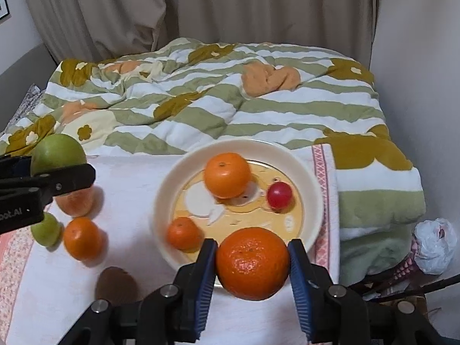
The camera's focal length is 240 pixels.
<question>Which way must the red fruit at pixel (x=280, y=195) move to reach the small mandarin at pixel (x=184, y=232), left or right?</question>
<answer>left</answer>
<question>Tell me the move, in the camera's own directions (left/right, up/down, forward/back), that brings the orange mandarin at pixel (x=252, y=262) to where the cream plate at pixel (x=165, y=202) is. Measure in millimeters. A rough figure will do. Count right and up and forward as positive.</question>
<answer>[-108, 14, 185]</answer>
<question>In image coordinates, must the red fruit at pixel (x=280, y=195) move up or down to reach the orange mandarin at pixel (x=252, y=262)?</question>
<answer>down</answer>
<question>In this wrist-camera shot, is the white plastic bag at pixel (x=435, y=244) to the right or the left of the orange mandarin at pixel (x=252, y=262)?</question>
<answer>right</answer>
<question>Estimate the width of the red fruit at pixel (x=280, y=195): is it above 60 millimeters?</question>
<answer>No</answer>
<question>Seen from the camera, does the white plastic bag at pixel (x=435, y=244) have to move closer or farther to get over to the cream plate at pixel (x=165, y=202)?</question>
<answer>closer</answer>
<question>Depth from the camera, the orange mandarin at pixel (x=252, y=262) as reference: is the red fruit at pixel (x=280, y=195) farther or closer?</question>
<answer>farther</answer>
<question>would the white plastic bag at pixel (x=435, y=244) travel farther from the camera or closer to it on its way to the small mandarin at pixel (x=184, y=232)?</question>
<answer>closer</answer>
